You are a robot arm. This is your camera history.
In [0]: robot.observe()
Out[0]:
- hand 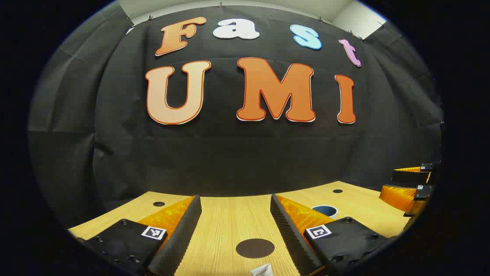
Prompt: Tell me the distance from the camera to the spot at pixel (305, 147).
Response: 628 mm

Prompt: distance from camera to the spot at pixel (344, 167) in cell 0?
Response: 669 mm

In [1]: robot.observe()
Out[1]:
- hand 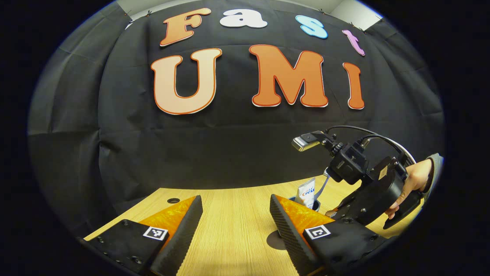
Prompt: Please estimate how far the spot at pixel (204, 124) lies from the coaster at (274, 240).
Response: 510 mm

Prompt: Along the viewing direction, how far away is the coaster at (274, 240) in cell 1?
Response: 279 mm

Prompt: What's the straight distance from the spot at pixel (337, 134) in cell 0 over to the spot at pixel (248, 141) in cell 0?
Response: 502 mm

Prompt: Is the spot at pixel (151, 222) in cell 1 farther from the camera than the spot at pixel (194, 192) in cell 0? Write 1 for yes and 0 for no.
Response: 0

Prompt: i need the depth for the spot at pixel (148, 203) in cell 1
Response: 425 mm

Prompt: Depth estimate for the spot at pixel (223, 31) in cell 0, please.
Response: 481 mm

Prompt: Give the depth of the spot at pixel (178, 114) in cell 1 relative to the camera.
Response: 491 mm

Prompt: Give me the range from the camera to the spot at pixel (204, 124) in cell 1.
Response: 519 mm

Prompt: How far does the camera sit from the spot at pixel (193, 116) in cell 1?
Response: 506 mm

